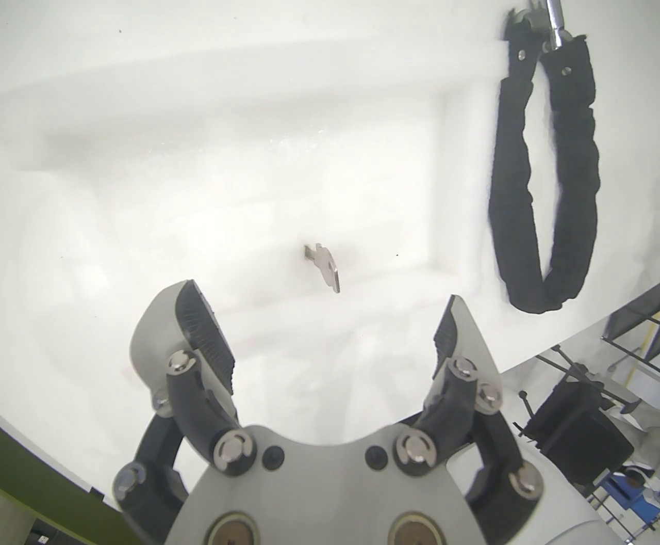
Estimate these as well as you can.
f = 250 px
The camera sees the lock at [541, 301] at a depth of 24.3 centimeters.
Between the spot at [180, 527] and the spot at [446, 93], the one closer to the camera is the spot at [180, 527].
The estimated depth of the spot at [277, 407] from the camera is 24.7 centimeters.
